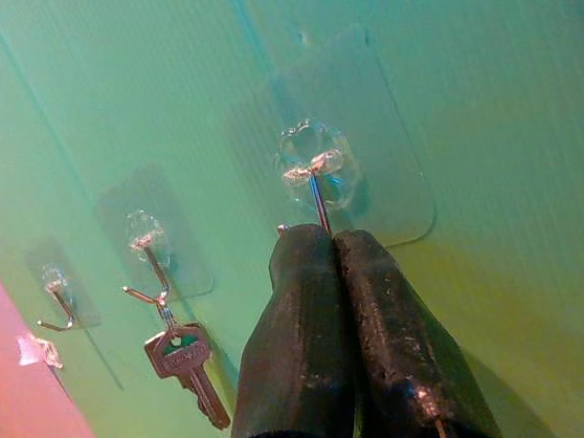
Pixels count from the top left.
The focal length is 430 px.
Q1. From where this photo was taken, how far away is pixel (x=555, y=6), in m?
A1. 0.079 m

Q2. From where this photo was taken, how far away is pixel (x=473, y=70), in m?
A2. 0.091 m

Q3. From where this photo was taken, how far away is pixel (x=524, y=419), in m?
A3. 0.112 m

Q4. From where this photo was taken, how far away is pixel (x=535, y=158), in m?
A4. 0.091 m

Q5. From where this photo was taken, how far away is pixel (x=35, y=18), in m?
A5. 0.170 m

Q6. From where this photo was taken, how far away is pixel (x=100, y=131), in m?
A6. 0.174 m

